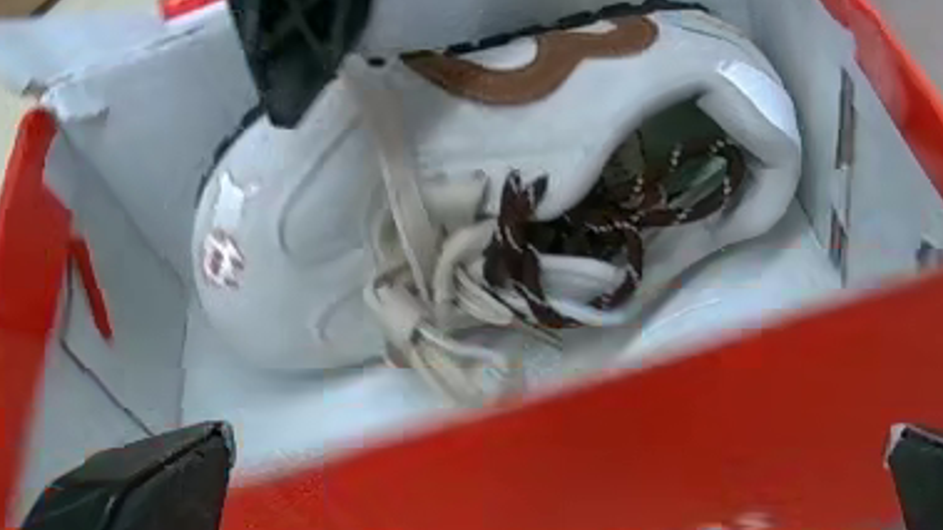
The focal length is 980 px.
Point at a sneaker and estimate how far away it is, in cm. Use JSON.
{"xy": [528, 182], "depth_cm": 21.8}
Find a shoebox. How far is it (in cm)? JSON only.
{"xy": [396, 526], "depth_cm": 16.6}
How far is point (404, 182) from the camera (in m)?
0.221
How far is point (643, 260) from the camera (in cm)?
22.5
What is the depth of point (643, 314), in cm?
23.6
